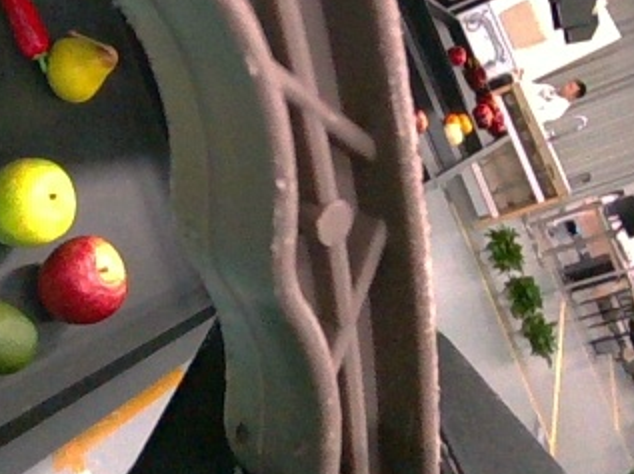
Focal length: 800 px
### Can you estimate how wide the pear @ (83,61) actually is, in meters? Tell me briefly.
0.067 m wide.

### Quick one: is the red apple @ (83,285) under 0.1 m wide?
Yes

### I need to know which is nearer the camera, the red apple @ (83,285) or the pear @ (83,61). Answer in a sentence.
The red apple is closer.

